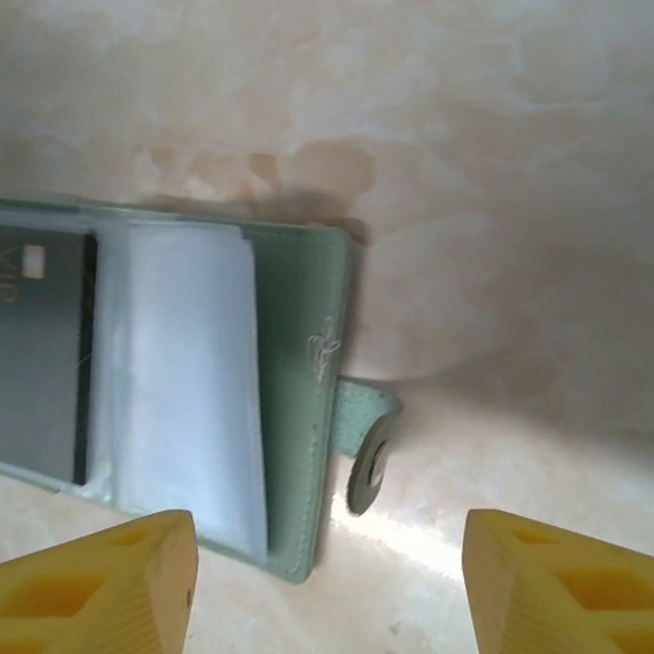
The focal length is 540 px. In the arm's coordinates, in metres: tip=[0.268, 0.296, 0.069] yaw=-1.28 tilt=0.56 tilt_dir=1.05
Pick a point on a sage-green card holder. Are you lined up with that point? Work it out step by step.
Sage-green card holder: pixel (316, 415)
Going straight down, the gripper lands at: (413, 450)
Offset right in the picture ≈ -0.027 m
Offset up in the picture ≈ 0.009 m
Picture right, in the arm's axes = (cos(yaw), sin(yaw)) = (cos(-1.28), sin(-1.28)) = (0.287, -0.958)
Picture up, in the arm's axes = (-sin(yaw), cos(yaw)) = (0.958, 0.287)
Move = offset right × picture right + offset up × picture up = -0.027 × (0.287, -0.958) + 0.009 × (0.958, 0.287) = (0.001, 0.028) m
New position = tip + move = (0.268, 0.296) + (0.001, 0.028) = (0.269, 0.324) m
Length of the move = √(0.001² + 0.028²) = 0.028 m
Lined up (within 0.02 m)? 0.028 ≥ 0.02, so no
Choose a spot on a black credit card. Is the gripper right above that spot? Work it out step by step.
Black credit card: pixel (36, 273)
Going straight down, the gripper lands at: (413, 450)
Offset right in the picture ≈ -0.128 m
Offset up in the picture ≈ 0.050 m
Picture right, in the arm's axes = (cos(yaw), sin(yaw)) = (cos(-1.28), sin(-1.28)) = (0.287, -0.958)
Picture up, in the arm's axes = (-sin(yaw), cos(yaw)) = (0.958, 0.287)
Move = offset right × picture right + offset up × picture up = -0.128 × (0.287, -0.958) + 0.050 × (0.958, 0.287) = (0.011, 0.137) m
New position = tip + move = (0.268, 0.296) + (0.011, 0.137) = (0.279, 0.433) m
Length of the move = √(0.011² + 0.137²) = 0.137 m
Lined up (within 0.02 m)? 0.137 ≥ 0.02, so no
